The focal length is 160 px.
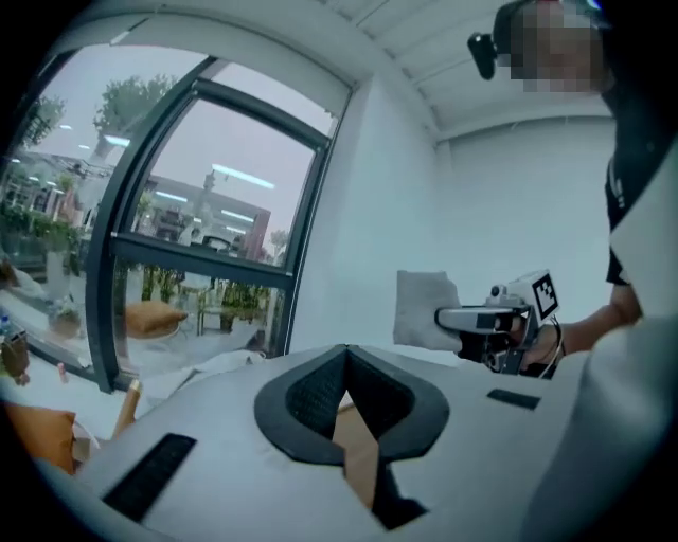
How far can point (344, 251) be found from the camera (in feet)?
2.006

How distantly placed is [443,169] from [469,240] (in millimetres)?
822

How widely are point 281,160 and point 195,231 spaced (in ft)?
1.793

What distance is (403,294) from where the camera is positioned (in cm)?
21.5

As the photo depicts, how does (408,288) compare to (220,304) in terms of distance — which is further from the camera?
(220,304)

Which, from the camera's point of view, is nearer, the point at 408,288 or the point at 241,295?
the point at 408,288

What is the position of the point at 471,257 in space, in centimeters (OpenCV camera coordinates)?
(102.4, -9.2, 106.7)

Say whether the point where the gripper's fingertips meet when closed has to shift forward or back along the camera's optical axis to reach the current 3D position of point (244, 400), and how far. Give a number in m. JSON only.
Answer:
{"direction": "back", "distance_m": 0.066}

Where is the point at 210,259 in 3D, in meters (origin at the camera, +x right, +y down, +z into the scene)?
(-0.535, -0.038, 0.537)

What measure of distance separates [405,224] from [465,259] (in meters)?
0.680

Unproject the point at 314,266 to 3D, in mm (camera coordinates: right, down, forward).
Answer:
(-124, -14, 683)

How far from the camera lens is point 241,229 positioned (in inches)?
24.94

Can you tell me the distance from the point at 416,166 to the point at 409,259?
0.736 m

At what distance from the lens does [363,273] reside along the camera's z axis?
26.84 inches

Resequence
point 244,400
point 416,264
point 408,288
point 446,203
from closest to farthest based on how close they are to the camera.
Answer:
point 244,400
point 408,288
point 416,264
point 446,203

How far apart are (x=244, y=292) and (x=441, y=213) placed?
1643 mm

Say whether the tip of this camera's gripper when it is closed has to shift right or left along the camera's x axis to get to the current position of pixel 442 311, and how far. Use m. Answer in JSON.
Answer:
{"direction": "right", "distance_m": 0.125}

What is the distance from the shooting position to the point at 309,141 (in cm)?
78.0

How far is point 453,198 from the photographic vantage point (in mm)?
1231

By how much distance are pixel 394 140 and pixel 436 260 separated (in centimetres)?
96.3

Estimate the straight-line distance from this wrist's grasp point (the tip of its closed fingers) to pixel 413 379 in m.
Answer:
0.055

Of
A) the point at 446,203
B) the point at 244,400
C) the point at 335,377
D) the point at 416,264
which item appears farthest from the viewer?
the point at 446,203

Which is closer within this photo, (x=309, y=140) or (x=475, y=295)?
(x=309, y=140)

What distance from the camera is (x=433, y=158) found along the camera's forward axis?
1279mm

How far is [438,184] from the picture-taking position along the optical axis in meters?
1.308

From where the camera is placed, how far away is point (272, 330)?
0.801 metres

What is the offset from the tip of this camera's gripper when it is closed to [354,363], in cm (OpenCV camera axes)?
(-0.1, 0.6, -1.9)
